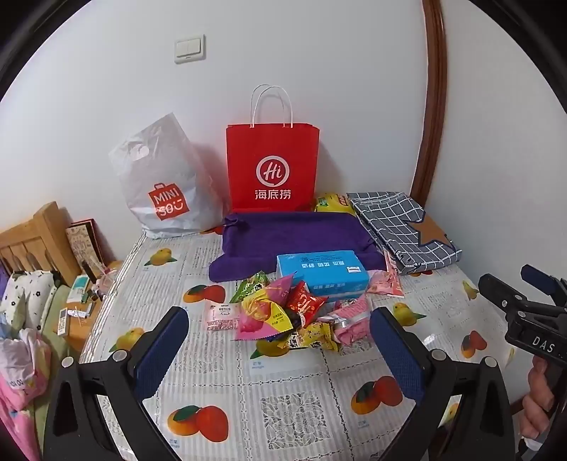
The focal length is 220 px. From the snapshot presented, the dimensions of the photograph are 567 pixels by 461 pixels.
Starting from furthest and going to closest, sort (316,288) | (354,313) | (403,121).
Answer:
(403,121) > (316,288) > (354,313)

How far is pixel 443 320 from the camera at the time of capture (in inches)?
12.69

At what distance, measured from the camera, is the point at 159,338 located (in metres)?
0.075

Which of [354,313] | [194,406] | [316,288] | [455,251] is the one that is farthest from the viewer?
[455,251]

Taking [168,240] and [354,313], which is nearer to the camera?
[354,313]

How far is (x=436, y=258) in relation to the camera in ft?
1.508

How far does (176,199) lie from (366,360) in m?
0.527

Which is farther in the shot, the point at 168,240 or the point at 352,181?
the point at 352,181

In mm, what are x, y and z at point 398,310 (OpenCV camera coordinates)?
(226, 123, 359)

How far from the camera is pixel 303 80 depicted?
1.582 ft

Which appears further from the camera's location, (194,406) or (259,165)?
(259,165)

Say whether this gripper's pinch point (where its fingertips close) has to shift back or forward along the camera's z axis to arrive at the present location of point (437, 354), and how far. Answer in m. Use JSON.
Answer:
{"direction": "back", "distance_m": 0.070}

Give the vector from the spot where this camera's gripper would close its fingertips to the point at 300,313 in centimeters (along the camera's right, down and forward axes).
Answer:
(3.0, 5.9, 16.3)

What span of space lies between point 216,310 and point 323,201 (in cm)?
45.2

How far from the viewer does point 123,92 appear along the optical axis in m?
0.390

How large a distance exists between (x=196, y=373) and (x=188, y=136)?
0.584 metres

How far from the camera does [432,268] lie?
0.441m

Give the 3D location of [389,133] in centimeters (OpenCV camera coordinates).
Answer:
(37.6, -38.5, 60.3)

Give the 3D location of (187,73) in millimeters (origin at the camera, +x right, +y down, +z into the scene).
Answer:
(-250, -472, 415)

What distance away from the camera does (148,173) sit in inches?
16.60

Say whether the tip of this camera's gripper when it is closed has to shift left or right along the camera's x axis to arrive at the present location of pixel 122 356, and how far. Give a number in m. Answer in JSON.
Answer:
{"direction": "left", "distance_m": 0.060}

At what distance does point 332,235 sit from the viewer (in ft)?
1.832

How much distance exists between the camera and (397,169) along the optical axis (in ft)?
2.257

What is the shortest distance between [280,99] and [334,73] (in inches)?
7.42

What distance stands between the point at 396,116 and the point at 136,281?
35.21 inches

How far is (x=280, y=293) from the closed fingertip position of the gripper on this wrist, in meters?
0.174

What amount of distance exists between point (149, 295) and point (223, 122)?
483 mm
